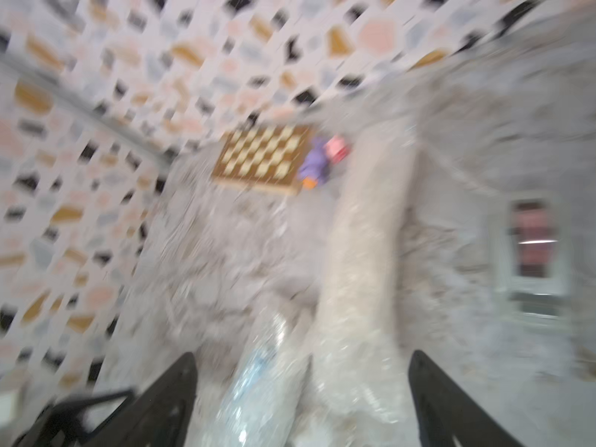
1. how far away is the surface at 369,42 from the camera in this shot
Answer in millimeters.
Close to 409 millimeters.
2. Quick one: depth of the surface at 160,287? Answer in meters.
Roughly 0.587 meters.
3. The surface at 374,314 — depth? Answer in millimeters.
That's 254 millimeters.
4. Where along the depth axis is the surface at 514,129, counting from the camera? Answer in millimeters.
I'd estimate 304 millimeters.
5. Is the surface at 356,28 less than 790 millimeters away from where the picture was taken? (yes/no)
Yes.
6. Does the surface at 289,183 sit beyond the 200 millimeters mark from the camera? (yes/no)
Yes.
